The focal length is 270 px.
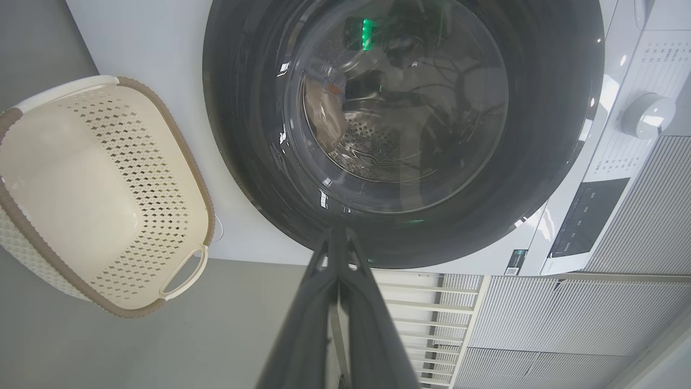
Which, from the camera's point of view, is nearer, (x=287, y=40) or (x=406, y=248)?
(x=287, y=40)

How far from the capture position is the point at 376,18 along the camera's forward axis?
0.317 m

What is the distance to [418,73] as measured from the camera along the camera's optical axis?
0.346m

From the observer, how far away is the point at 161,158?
0.417 metres

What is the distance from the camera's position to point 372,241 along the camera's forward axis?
1.319 feet

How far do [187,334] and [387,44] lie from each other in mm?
694

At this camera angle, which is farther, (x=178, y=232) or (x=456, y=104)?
(x=178, y=232)

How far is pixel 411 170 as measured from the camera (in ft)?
1.330

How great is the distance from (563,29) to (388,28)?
0.185 m

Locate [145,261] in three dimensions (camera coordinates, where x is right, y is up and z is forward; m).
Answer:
(-0.329, -0.120, 0.424)

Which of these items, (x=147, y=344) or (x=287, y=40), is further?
(x=147, y=344)

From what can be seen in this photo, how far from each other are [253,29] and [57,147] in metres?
0.331

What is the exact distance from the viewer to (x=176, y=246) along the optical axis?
44.8 cm

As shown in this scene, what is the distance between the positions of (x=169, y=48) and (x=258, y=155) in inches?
7.26

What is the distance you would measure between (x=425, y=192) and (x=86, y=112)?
19.68 inches

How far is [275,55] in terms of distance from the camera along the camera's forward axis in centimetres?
31.6

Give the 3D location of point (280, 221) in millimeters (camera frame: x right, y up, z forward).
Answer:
(-101, -52, 412)

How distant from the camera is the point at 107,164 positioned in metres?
0.414

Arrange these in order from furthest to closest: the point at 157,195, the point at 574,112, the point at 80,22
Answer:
the point at 157,195 → the point at 80,22 → the point at 574,112

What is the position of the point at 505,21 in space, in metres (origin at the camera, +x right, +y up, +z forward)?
(0.169, 0.178, 0.271)

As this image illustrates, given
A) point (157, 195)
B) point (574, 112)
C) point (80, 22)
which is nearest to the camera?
point (574, 112)

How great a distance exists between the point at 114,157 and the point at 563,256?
0.746m

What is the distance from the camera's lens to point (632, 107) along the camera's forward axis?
0.298 meters
